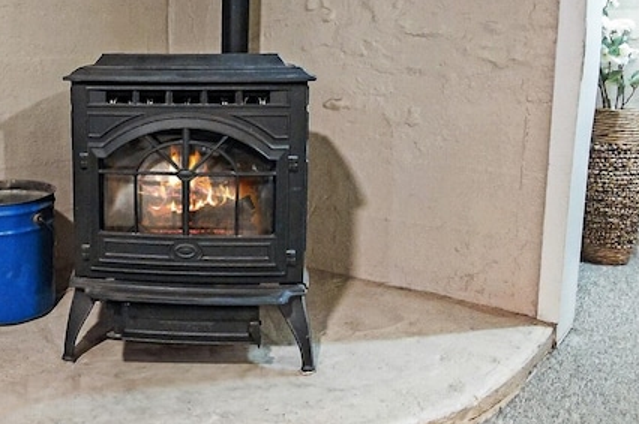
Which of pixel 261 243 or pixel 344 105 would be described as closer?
pixel 261 243

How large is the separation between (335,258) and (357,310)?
0.37 meters

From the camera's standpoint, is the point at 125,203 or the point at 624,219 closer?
the point at 125,203

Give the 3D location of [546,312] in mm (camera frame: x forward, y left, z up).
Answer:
(2130, -661, -291)

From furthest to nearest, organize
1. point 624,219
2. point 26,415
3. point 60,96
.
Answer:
point 624,219, point 60,96, point 26,415

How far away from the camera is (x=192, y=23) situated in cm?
262

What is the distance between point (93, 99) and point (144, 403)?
2.32 feet

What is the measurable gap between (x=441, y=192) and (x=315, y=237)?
51cm

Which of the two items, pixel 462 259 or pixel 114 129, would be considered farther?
pixel 462 259

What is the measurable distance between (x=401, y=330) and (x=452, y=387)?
0.35 metres

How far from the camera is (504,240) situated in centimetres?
219

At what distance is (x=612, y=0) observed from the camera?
3027 millimetres

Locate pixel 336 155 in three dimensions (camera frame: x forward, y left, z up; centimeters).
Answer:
(244, -6, 20)

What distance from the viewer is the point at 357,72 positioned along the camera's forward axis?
2.36m

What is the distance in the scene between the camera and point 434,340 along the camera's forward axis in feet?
6.50

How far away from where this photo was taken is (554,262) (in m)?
2.11

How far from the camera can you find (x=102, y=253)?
1690mm

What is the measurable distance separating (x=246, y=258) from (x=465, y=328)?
738 mm

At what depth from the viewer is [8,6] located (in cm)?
204

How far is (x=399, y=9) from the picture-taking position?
2.25 meters

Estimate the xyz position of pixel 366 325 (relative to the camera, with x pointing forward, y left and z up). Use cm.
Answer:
(207, -13, -33)

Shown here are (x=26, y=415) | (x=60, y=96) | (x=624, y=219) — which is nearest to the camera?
(x=26, y=415)

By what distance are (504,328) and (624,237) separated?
1.13 m
